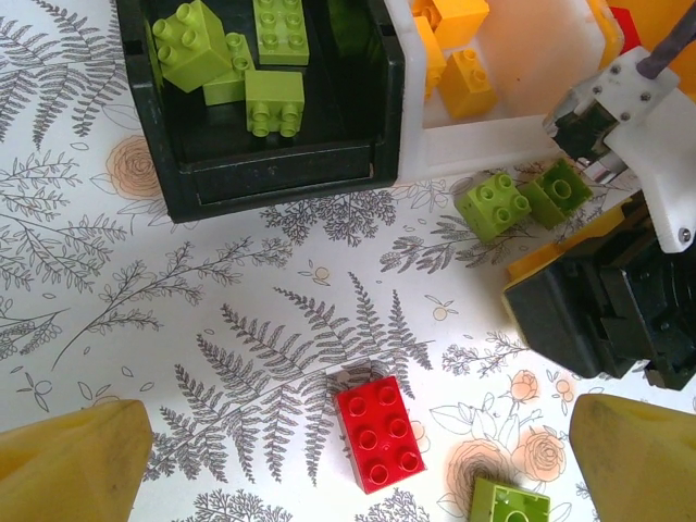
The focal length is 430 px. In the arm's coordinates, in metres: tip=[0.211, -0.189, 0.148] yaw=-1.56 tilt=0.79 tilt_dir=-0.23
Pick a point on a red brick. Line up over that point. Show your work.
Red brick: pixel (377, 433)
Where the gripper would land: (297, 406)
Offset right in the picture ≈ 0.038 m
Offset up in the picture ≈ -0.012 m
Picture right, in the arm's axes = (cos(yaw), sin(yaw)) = (cos(-1.56), sin(-1.56)) = (0.011, -1.000)
Picture up, in the arm's axes = (-sin(yaw), cos(yaw)) = (1.000, 0.011)
Move = offset right × picture right + offset up × picture up = 0.038 × (0.011, -1.000) + (-0.012) × (1.000, 0.011) = (-0.012, -0.038) m
New position = tip + move = (0.211, -0.189) + (-0.012, -0.038) = (0.199, -0.227) m
Length of the move = √((-0.012)² + (-0.038)²) = 0.040 m
Lined up before the move (within 0.02 m)? 0.040 ≥ 0.02, so no
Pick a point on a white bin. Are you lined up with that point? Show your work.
White bin: pixel (479, 135)
Where the gripper would land: (297, 406)
Offset right in the picture ≈ 0.095 m
Offset up in the picture ≈ 0.145 m
Picture right, in the arm's axes = (cos(yaw), sin(yaw)) = (cos(-1.56), sin(-1.56)) = (0.011, -1.000)
Picture up, in the arm's axes = (-sin(yaw), cos(yaw)) = (1.000, 0.011)
Move = offset right × picture right + offset up × picture up = 0.095 × (0.011, -1.000) + 0.145 × (1.000, 0.011) = (0.146, -0.093) m
New position = tip + move = (0.211, -0.189) + (0.146, -0.093) = (0.357, -0.282) m
Length of the move = √(0.146² + (-0.093)²) = 0.173 m
Lined up (within 0.02 m)? 0.173 ≥ 0.02, so no
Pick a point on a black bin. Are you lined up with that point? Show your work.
Black bin: pixel (273, 181)
Where the gripper would land: (297, 406)
Offset right in the picture ≈ -0.019 m
Offset up in the picture ≈ 0.108 m
Picture right, in the arm's axes = (cos(yaw), sin(yaw)) = (cos(-1.56), sin(-1.56)) = (0.011, -1.000)
Picture up, in the arm's axes = (-sin(yaw), cos(yaw)) = (1.000, 0.011)
Move = offset right × picture right + offset up × picture up = -0.019 × (0.011, -1.000) + 0.108 × (1.000, 0.011) = (0.108, 0.020) m
New position = tip + move = (0.211, -0.189) + (0.108, 0.020) = (0.319, -0.169) m
Length of the move = √(0.108² + 0.020²) = 0.110 m
Lined up (within 0.02 m)? 0.110 ≥ 0.02, so no
